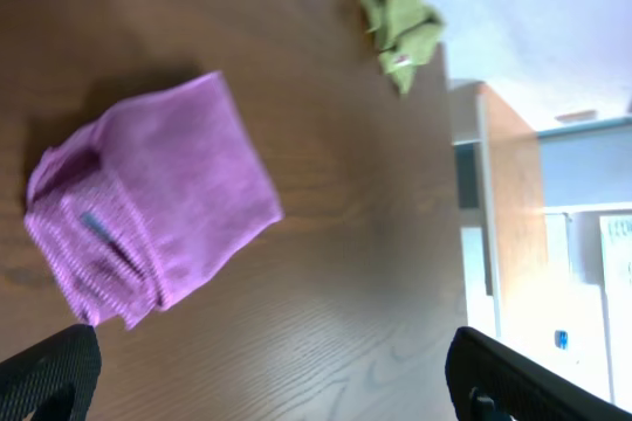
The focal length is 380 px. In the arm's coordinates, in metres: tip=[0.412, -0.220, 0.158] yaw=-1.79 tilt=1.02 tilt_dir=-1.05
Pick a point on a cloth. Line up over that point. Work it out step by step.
Cloth: pixel (153, 197)
Spot straight below the gripper: (26, 302)
Gap right in the picture ≈ 0.042 m
Gap up in the picture ≈ 0.059 m
Picture right, in the arm's axes = (cos(yaw), sin(yaw)) = (cos(-1.79), sin(-1.79)) = (-0.217, -0.976)
Picture up, in the arm's axes = (-sin(yaw), cos(yaw)) = (0.976, -0.217)
Move = gap right × picture right + gap up × picture up = 0.042 × (-0.217, -0.976) + 0.059 × (0.976, -0.217) = (0.048, -0.054) m
Target = tip + move = (0.412, -0.220) + (0.048, -0.054) = (0.460, -0.274) m
Distance to move = √(0.048² + (-0.054)²) = 0.072 m
Lined up before moving (within 0.02 m)? 0.072 ≥ 0.02, so no
